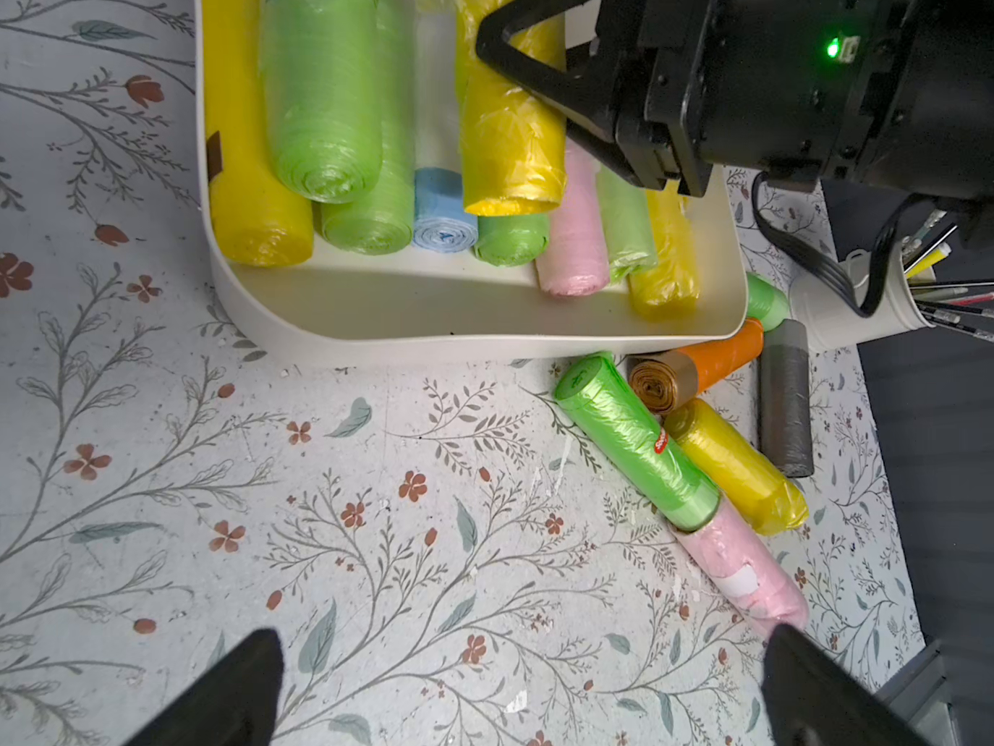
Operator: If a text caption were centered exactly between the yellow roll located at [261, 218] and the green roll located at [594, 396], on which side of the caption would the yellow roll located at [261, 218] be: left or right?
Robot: left
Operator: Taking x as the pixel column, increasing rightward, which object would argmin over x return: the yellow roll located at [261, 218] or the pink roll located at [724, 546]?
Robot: the yellow roll
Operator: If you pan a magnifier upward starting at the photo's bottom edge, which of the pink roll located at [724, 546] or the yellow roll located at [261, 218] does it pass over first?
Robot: the pink roll
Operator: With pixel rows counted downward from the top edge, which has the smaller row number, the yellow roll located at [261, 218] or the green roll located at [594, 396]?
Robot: the yellow roll
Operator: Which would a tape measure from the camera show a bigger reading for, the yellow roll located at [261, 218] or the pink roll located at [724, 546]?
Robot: the pink roll
